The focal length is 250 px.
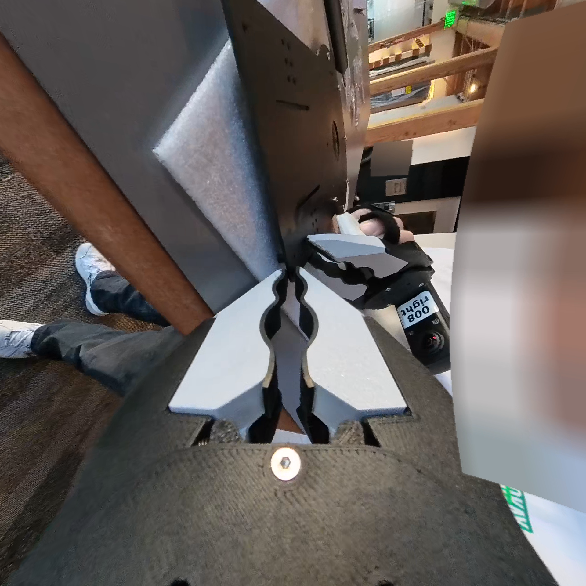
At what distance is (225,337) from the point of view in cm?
8.7

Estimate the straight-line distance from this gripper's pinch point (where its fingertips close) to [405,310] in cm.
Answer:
17.5

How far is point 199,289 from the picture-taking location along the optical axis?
96 mm

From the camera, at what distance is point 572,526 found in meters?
0.186

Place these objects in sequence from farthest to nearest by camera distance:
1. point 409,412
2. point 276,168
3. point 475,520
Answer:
point 276,168, point 409,412, point 475,520

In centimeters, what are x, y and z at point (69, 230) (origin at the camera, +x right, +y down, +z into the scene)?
(-84.8, -23.8, 93.1)

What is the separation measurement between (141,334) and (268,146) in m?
0.610

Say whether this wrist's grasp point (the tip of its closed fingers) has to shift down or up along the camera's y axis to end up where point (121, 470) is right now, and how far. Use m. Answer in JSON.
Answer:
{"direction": "down", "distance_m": 0.053}

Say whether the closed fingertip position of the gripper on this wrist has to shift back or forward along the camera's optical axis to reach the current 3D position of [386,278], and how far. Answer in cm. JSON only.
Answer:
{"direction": "forward", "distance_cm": 8.9}

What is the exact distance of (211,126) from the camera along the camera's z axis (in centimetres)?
9.5

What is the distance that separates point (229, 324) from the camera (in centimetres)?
9.3

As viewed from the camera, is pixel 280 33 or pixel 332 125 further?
pixel 332 125

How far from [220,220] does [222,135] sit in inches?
1.36

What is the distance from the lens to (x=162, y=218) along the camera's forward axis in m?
0.079

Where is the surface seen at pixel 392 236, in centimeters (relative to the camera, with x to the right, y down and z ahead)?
(8.5, -4.8, 20.8)

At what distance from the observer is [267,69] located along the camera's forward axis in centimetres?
12.2

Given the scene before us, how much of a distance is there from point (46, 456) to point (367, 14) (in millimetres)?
1812

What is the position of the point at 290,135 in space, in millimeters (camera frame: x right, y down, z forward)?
(-2, -96, 150)

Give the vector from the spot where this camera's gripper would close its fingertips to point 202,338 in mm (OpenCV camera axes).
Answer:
(-31, 30, -66)

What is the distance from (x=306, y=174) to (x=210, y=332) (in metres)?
0.139

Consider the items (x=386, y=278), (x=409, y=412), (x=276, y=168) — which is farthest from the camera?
(x=386, y=278)

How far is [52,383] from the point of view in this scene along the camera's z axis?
2.906 ft

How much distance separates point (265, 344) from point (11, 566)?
1.436 metres

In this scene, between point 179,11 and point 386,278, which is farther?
point 386,278

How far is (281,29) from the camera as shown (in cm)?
13.5

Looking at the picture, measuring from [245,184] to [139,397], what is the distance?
3.83 inches

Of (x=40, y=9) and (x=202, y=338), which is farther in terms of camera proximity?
(x=202, y=338)
